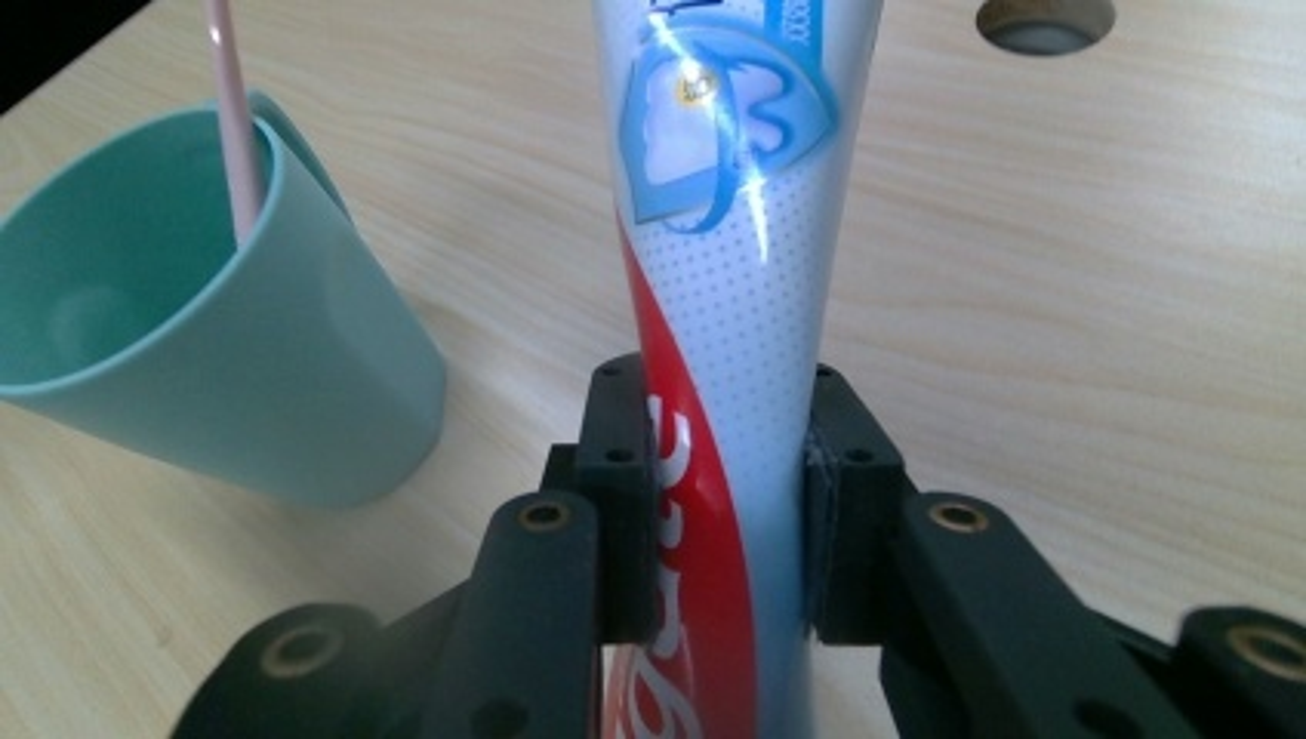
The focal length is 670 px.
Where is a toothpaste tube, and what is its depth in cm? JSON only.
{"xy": [731, 72], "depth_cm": 7.5}
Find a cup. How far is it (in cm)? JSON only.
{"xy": [241, 361], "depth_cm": 14.9}
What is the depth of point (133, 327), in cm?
19.7
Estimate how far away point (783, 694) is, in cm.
8.6
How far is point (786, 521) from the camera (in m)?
0.085
